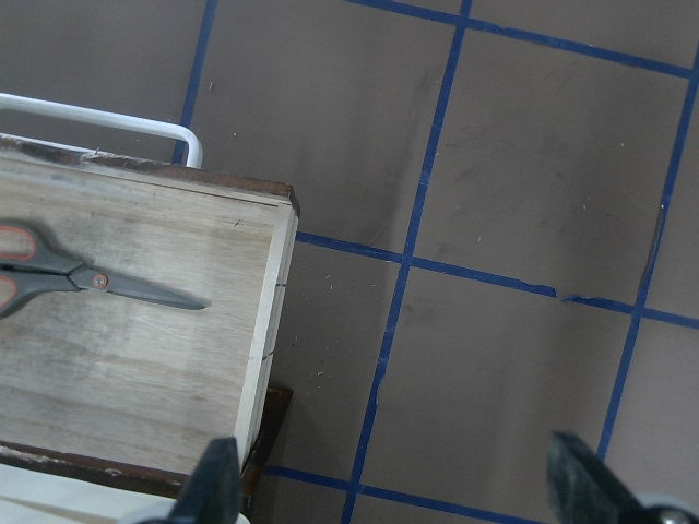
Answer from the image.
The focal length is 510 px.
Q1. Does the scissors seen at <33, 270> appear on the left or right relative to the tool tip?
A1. left

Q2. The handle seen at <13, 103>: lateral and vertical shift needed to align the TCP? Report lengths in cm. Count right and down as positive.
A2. -25.8, -15.2

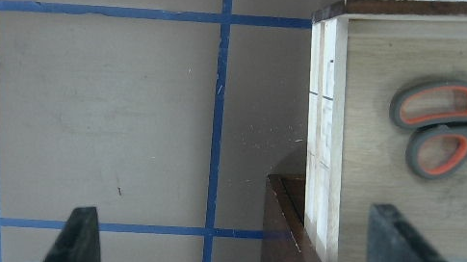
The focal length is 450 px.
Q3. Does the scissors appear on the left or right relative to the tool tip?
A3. right

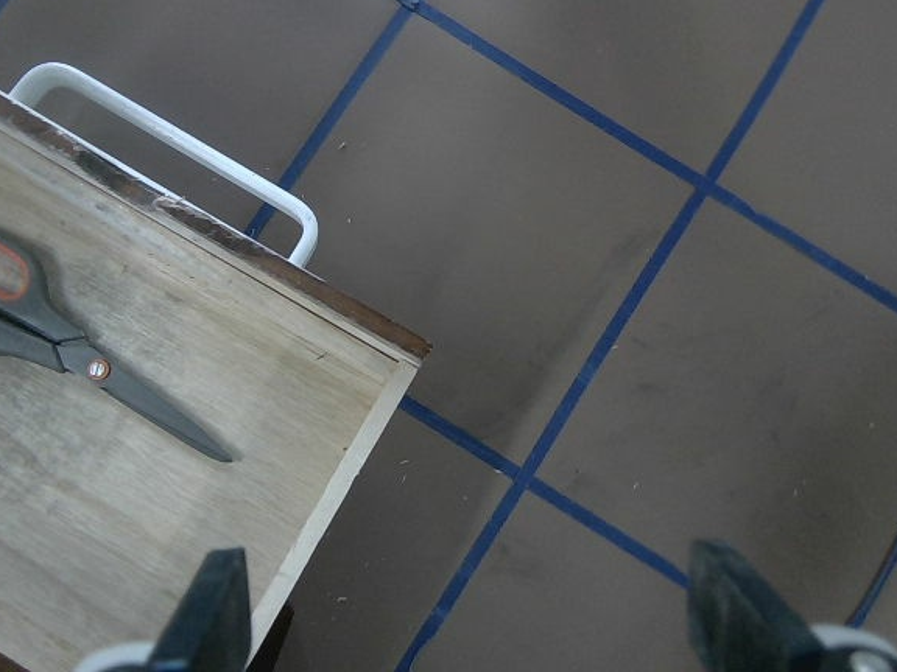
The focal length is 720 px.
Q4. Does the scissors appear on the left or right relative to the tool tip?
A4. left

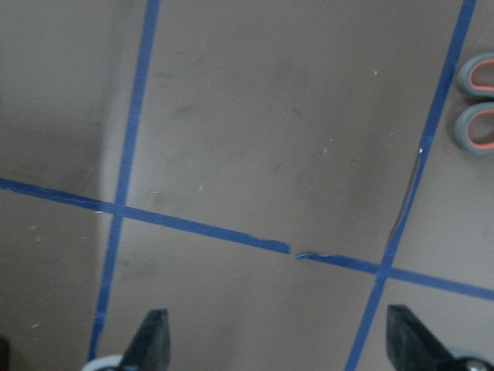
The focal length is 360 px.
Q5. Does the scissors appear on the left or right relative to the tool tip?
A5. right

